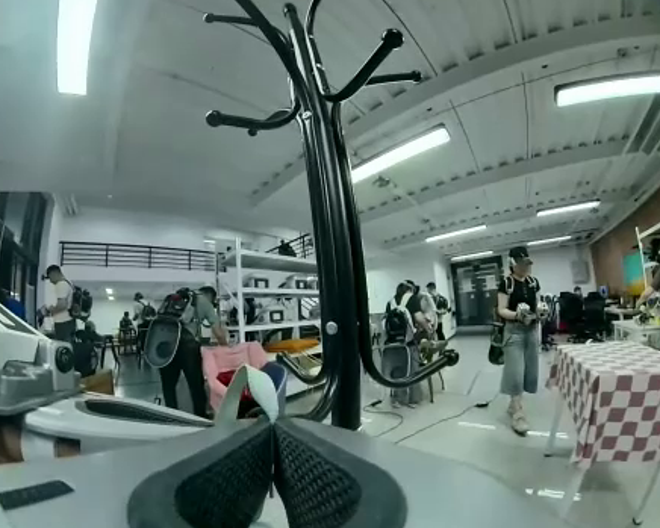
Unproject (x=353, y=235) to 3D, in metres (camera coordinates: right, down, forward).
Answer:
(0.024, -0.029, 0.240)

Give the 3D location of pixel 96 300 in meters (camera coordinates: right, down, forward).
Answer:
(-6.923, 0.822, 4.543)

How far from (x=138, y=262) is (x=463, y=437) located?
8.323 metres

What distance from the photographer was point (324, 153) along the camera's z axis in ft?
0.814

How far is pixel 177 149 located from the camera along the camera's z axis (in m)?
1.983

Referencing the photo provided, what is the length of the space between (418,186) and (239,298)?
10.332 ft

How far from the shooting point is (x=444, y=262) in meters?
5.726

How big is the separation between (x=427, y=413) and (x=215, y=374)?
2274mm

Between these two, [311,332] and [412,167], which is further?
[311,332]

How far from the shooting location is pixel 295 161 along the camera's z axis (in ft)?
8.760

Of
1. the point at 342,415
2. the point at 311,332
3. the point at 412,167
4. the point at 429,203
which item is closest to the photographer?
the point at 342,415

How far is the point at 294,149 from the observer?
2465 millimetres

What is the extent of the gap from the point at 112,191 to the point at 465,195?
5368mm

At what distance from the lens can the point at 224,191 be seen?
302.0cm

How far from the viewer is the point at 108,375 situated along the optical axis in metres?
1.631

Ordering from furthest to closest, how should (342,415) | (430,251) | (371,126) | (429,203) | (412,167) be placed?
(430,251), (429,203), (412,167), (371,126), (342,415)

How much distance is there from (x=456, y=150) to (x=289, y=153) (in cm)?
203.3

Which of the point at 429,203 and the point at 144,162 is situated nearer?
the point at 144,162

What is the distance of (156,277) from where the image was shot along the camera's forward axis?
5.807m

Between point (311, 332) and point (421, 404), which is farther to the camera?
point (311, 332)

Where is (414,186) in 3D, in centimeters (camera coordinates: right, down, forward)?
(133.1, -121.5, 362.5)

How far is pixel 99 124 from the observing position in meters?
1.302

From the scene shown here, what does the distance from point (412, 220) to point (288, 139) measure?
10.755 ft
